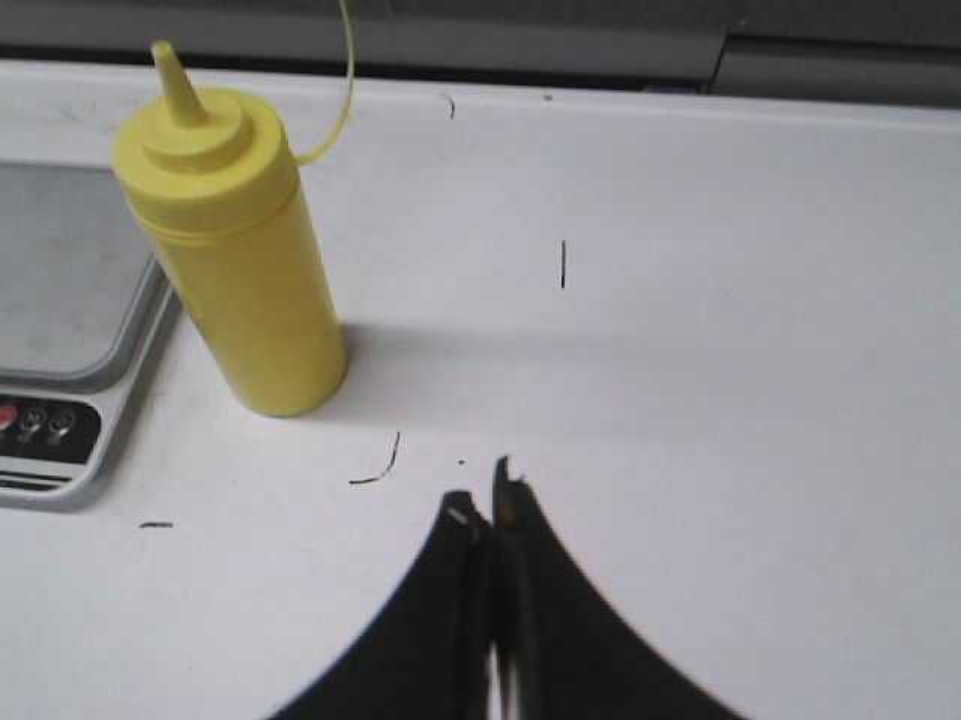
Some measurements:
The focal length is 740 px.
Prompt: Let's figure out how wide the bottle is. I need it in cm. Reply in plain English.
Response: I'd estimate 6.0 cm.

